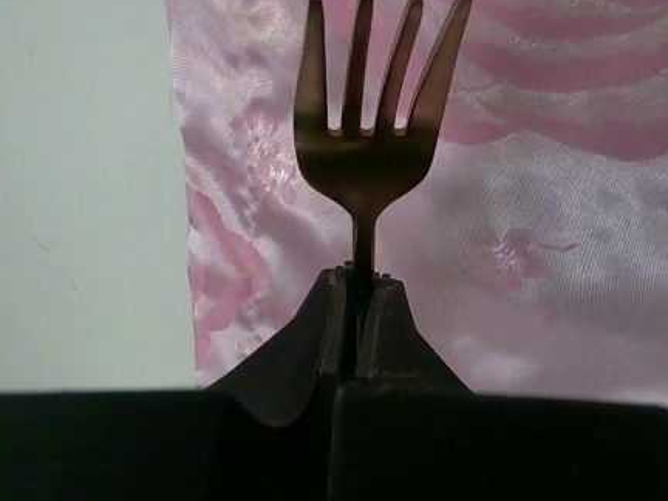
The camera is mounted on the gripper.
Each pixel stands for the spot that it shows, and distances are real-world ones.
[INFO] d(the spot at (480,6), the spot at (585,139)): 0.045 metres
[INFO] sensor-to-spot at (557,248) distance: 0.178 metres
[INFO] distance the spot at (30,340) to the spot at (122,348): 0.072 metres
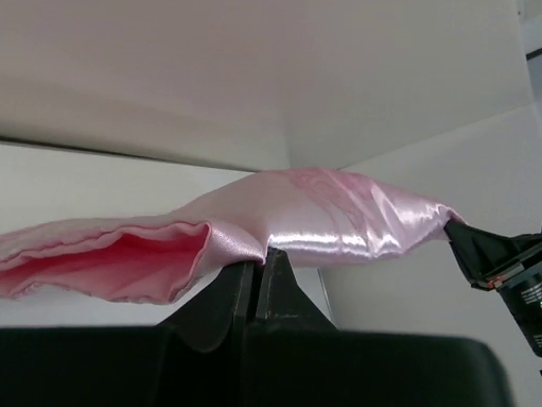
[INFO] d(the spot at (537,203), the spot at (361,31)): 0.627 metres
[INFO] sensor-to-spot at (193,189) distance: 0.773 metres
[INFO] distance the spot at (489,257) to the spot at (36,70): 0.547 metres
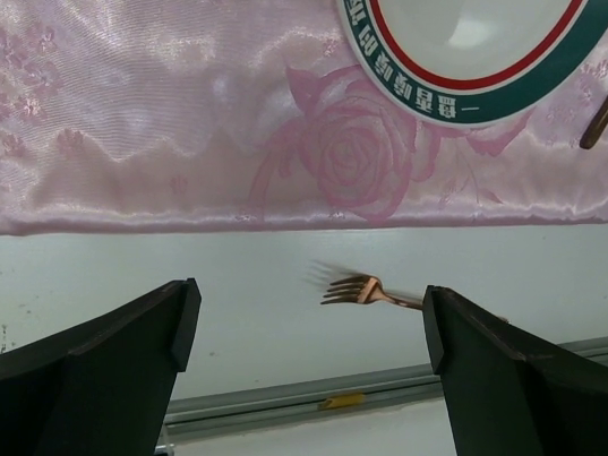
[INFO] d(the spot at (498,278), the spot at (76,317)): 0.344 metres
[INFO] sensor-to-spot at (498,278) distance: 0.396 metres
[INFO] distance the spot at (48,328) to the spot at (519,45): 0.365 metres
